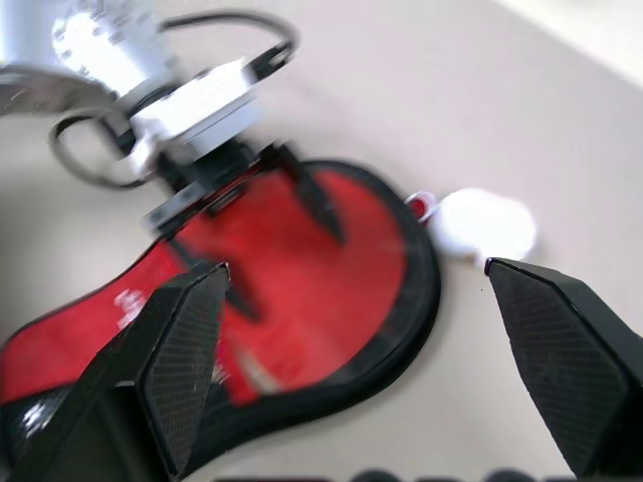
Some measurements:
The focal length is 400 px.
more distant of point (358, 258) / point (575, 46): point (575, 46)
point (238, 252) distance from lens: 10.4 inches
depth of point (40, 145): 12.6 inches
sensor-to-point (456, 246) distance: 11.4 inches
range offset point (228, 251) behind point (120, 45): 2.2 inches
est. distance point (120, 45) to point (456, 246): 9.7 inches
range point (575, 46) to point (228, 251): 16.9 inches
